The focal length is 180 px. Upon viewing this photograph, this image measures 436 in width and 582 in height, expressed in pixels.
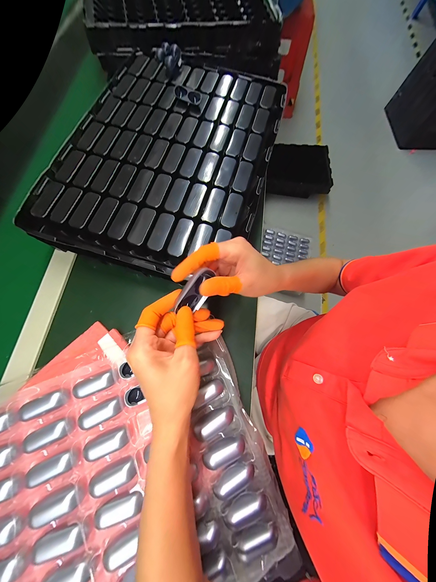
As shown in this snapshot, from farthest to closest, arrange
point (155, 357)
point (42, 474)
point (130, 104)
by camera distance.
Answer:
point (130, 104)
point (42, 474)
point (155, 357)

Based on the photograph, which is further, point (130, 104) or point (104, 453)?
point (130, 104)

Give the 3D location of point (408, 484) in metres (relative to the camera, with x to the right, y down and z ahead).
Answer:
(0.128, 0.130, 0.125)

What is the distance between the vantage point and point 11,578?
0.198 meters

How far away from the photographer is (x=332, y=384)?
221 mm

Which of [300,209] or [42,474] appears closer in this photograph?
[42,474]

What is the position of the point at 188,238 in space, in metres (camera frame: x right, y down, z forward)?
(-0.044, -0.080, 0.283)

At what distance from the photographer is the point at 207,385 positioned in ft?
0.888

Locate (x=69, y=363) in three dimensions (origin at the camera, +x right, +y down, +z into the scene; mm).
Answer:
(-219, 106, 272)

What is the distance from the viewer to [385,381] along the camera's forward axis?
16.8cm

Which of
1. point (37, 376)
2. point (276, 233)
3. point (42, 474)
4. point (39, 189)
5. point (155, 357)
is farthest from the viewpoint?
point (276, 233)

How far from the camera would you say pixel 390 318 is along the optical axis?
0.716 ft

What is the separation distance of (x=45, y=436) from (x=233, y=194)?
43.4 centimetres

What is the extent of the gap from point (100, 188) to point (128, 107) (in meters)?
0.189

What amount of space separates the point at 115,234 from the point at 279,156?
1323 millimetres

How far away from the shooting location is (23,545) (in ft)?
0.696

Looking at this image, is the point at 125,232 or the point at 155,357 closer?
the point at 155,357

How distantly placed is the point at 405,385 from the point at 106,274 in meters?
0.433

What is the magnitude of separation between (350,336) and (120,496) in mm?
349

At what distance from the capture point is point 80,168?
0.309 metres

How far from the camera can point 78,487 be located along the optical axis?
22.7cm

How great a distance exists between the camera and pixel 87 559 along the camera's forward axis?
20.6cm

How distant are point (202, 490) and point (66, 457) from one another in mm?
179
